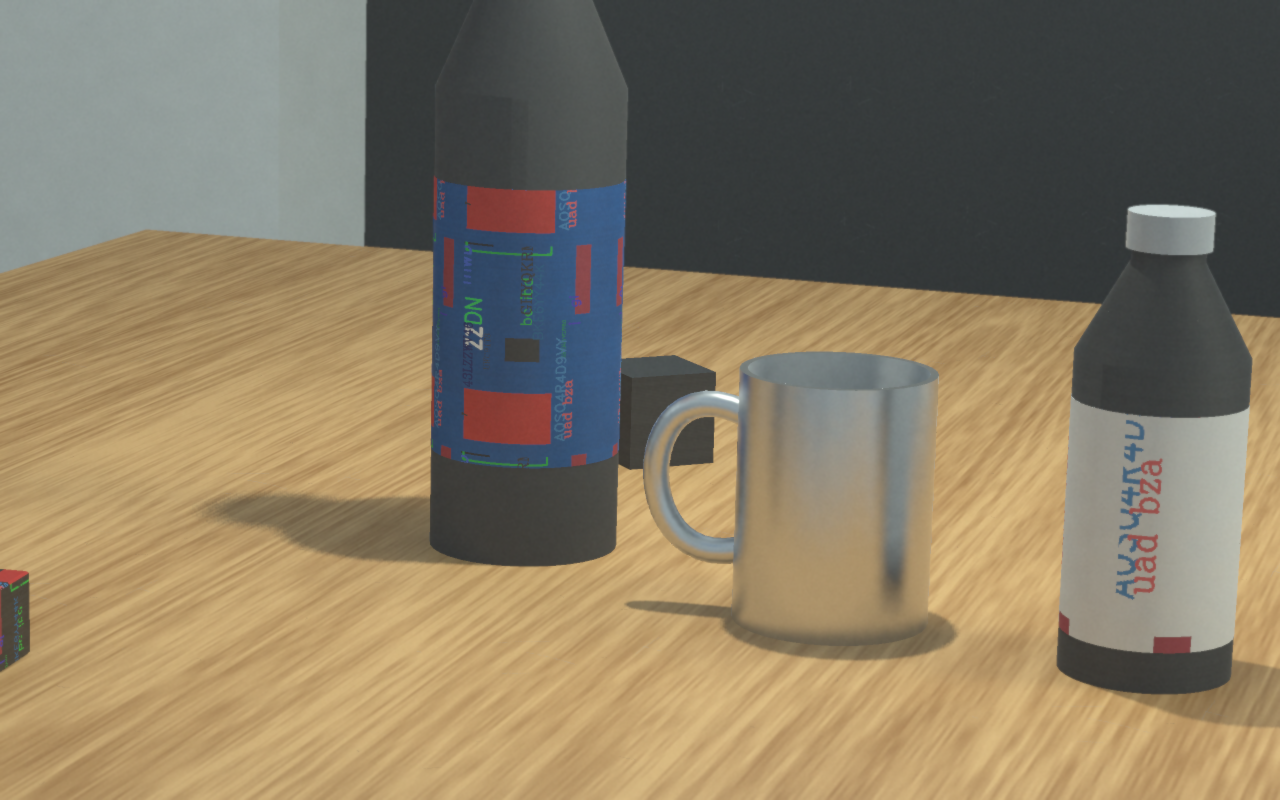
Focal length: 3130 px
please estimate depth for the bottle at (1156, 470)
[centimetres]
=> 107.4 centimeters
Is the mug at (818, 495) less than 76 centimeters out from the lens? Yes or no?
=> no
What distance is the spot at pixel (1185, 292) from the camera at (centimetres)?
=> 107.6 centimeters
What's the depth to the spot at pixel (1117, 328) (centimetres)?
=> 107.9 centimeters
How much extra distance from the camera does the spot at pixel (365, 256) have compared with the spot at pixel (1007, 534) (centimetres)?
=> 65.9 centimeters
